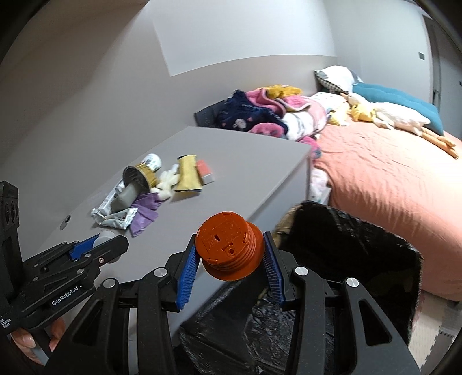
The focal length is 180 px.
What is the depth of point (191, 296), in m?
0.221
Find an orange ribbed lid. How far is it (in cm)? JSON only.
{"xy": [229, 251], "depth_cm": 9.6}
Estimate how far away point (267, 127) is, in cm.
53.0
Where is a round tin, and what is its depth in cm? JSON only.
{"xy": [139, 177], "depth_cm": 31.9}
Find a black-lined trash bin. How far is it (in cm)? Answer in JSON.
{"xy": [346, 260], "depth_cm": 31.6}
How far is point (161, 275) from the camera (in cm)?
7.2
